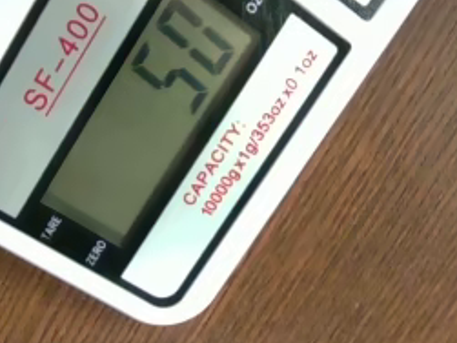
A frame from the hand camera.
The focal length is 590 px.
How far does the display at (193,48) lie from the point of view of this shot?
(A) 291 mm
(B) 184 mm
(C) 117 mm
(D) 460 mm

C

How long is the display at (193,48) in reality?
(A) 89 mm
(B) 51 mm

B

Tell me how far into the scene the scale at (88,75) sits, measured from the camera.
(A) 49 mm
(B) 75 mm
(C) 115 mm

C

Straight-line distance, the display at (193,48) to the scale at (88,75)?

21 mm

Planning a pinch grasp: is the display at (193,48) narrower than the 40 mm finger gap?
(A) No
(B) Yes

B

